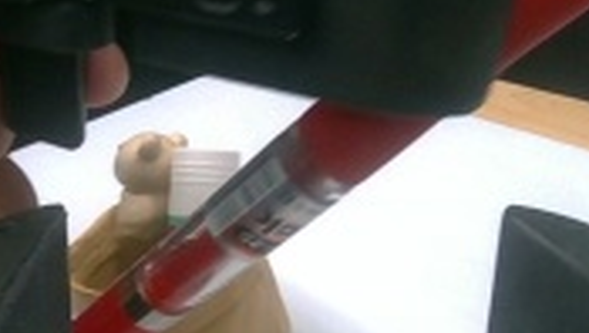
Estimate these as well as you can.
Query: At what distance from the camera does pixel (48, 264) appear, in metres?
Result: 0.104 m
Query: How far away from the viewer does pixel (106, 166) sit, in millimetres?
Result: 492 mm
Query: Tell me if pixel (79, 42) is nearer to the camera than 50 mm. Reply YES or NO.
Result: NO
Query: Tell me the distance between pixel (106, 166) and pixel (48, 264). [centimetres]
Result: 40.0 cm
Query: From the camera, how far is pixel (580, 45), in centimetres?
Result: 154.5 cm
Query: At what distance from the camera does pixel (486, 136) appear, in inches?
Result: 18.9 in
